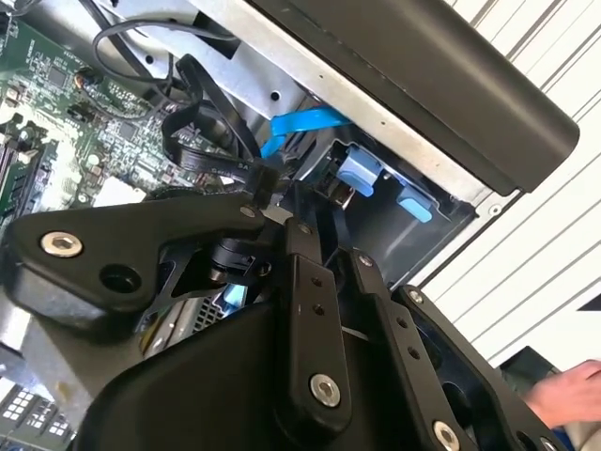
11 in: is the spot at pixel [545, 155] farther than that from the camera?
no

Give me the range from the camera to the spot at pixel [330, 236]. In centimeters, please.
14

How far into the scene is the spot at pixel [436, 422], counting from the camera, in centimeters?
7

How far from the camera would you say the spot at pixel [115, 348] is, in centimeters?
7

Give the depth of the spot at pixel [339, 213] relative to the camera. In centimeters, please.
16

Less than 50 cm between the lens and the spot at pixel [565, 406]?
no

